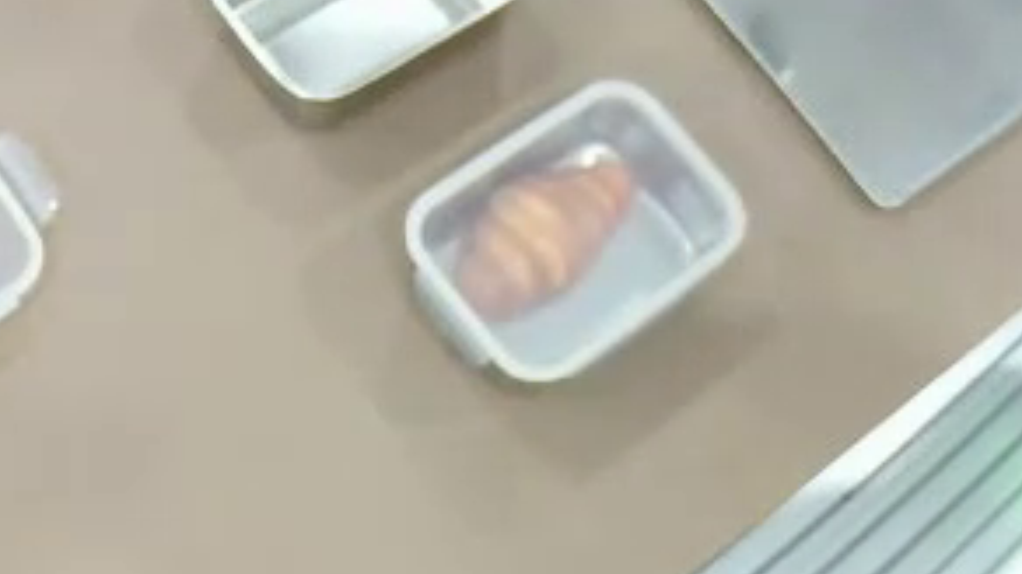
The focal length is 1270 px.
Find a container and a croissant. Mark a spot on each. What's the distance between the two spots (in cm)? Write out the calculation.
Container: at (680, 225), depth ≈ 78.0 cm
Croissant: at (540, 232), depth ≈ 73.6 cm
Offset in the image plane ≈ 9.9 cm
Depth offset = 78.0 - 73.6 = 4.4 cm
Straight-line distance = √(offset in the image plane² + depth offset²) = √(9.9² + 4.4²) = 10.8 cm
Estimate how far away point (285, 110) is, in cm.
78.8
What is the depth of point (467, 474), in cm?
74.0
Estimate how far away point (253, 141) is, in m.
0.780
